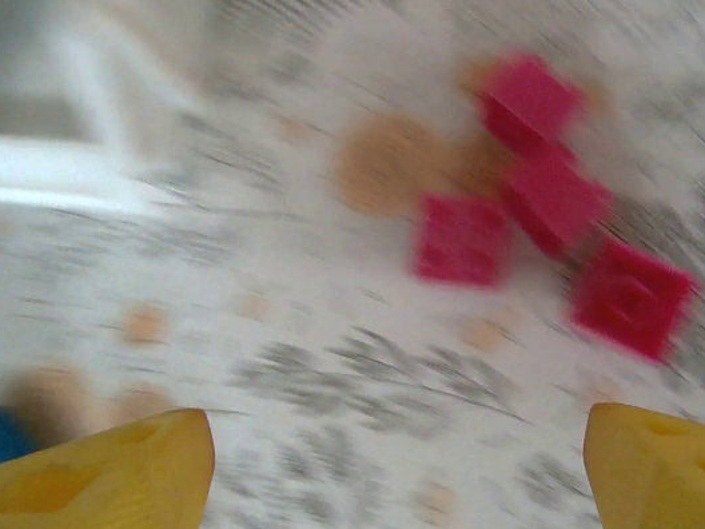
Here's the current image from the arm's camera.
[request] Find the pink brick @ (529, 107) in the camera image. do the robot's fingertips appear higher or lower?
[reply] lower
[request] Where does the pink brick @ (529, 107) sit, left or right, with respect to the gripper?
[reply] right
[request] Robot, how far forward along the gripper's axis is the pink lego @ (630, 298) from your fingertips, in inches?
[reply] 3.0 inches
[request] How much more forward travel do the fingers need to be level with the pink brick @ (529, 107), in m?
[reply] 0.113 metres
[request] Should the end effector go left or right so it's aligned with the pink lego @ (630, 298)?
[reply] right
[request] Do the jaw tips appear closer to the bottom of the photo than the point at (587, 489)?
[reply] no
